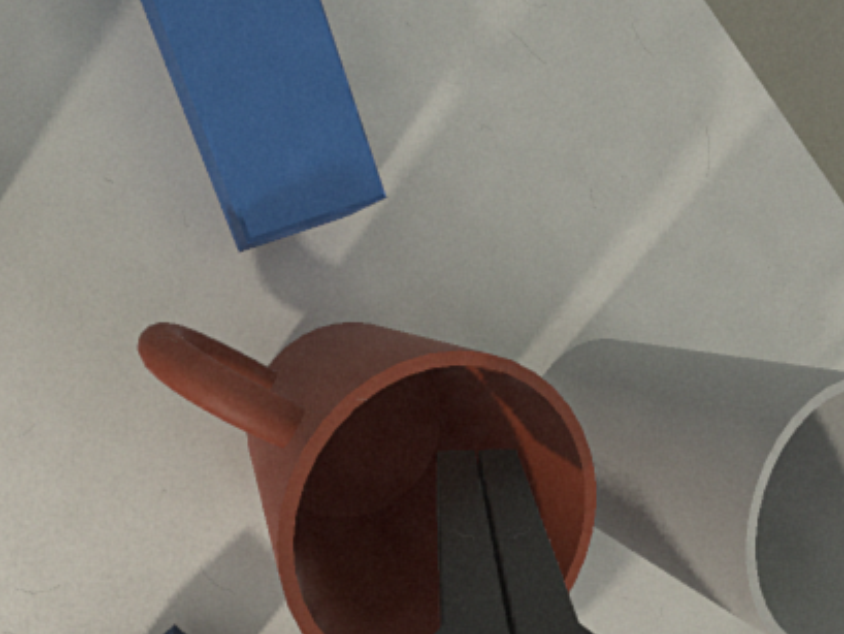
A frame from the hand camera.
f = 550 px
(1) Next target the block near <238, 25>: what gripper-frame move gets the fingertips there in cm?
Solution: left 5.6, up 9.4, forward 5.3
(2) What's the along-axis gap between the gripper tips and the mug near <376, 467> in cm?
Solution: 5.5
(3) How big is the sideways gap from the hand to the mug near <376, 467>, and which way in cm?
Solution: left 2.6
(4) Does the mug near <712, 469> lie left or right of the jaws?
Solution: right
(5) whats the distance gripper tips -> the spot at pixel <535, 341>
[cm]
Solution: 10.3
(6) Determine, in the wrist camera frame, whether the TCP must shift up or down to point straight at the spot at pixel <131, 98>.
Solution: up
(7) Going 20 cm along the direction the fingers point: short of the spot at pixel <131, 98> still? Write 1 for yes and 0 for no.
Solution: 0
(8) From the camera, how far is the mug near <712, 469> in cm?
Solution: 14.0
